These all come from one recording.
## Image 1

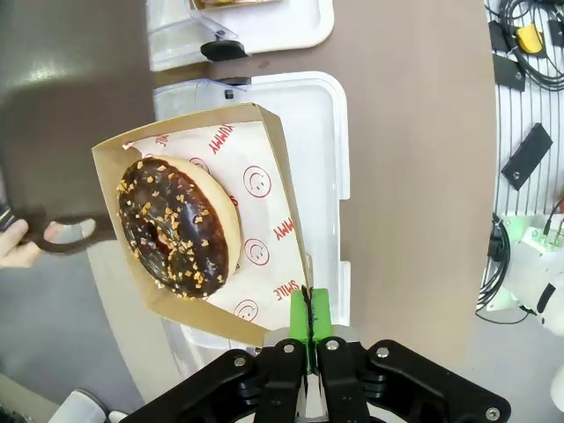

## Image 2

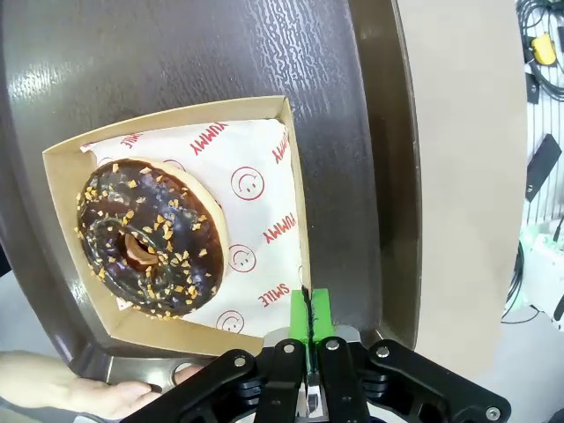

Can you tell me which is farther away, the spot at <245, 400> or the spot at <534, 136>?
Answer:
the spot at <534, 136>
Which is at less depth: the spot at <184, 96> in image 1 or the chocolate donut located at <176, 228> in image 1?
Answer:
the chocolate donut located at <176, 228> in image 1
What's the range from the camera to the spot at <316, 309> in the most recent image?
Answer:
about 12.8 centimetres
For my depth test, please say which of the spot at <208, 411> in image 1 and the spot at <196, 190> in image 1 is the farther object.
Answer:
the spot at <196, 190> in image 1
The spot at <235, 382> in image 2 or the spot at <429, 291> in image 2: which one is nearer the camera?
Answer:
the spot at <235, 382> in image 2
